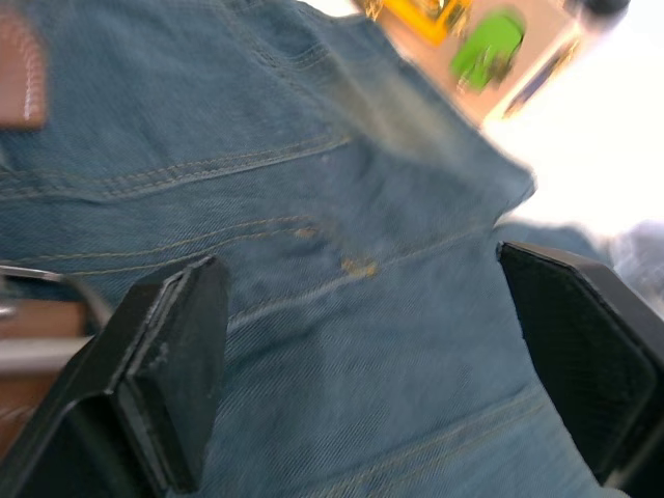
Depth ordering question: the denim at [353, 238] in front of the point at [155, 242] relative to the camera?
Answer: No
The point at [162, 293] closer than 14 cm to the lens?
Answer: Yes
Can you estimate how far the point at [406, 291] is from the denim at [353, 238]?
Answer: About 40 mm apart.
